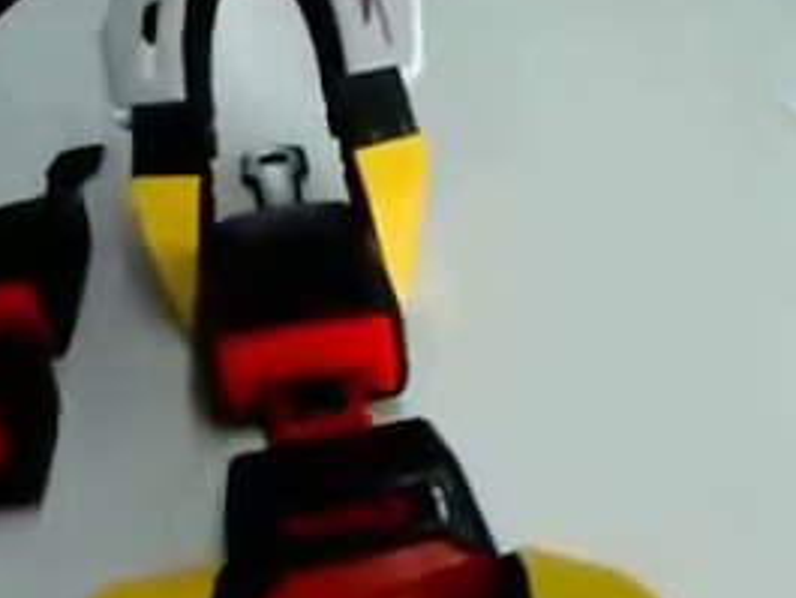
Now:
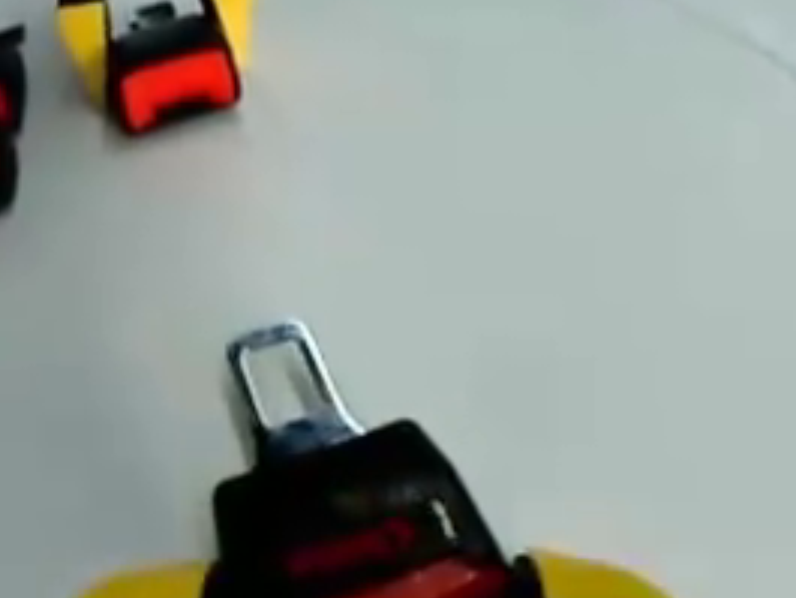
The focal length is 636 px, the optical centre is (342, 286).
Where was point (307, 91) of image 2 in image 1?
[492, 346]
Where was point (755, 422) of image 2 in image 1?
out of view
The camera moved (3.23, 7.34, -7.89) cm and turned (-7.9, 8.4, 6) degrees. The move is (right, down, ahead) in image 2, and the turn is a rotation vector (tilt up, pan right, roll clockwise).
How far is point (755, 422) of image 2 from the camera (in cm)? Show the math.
In image 1: out of view, so can't triangulate
Depth ≈ 15.1 cm
